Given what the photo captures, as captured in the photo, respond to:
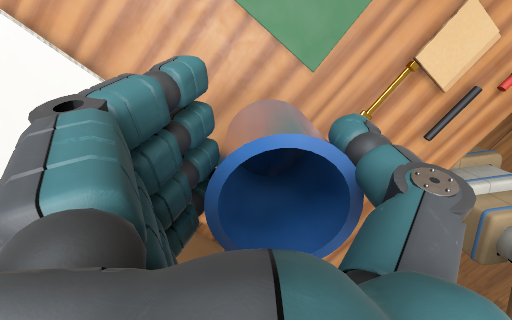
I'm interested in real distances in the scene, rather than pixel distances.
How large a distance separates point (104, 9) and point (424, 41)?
559 millimetres

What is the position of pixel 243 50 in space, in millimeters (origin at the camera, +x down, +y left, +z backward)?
(-194, 22, -432)

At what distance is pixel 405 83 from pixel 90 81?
0.57m

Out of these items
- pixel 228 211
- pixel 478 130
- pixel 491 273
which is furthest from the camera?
pixel 491 273

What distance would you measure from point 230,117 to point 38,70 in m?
0.32

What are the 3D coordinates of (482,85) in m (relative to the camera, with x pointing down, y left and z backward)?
(-0.149, -0.454, -0.489)

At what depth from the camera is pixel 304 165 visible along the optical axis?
25.1 centimetres

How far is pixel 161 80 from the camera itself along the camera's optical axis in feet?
0.39

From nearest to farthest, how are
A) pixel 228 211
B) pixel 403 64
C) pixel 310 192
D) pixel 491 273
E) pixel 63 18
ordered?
pixel 228 211 → pixel 310 192 → pixel 63 18 → pixel 403 64 → pixel 491 273

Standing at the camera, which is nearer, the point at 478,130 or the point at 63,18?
the point at 63,18

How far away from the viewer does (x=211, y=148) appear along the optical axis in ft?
0.56

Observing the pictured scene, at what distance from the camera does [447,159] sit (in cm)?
54.4

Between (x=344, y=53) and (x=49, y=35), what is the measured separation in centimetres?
50.4

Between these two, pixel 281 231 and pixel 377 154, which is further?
pixel 281 231

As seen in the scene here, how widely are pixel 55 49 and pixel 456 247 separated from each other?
54.6 cm

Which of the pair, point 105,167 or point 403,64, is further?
point 403,64

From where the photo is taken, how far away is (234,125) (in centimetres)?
20.5

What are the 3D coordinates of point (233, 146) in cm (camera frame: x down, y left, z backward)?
(-0.8, 1.4, -14.9)

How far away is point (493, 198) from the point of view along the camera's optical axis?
74.5 cm

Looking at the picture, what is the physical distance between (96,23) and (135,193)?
1.520 feet

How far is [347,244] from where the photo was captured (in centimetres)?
60.9

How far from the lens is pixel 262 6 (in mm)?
406

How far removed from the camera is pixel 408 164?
11.8cm
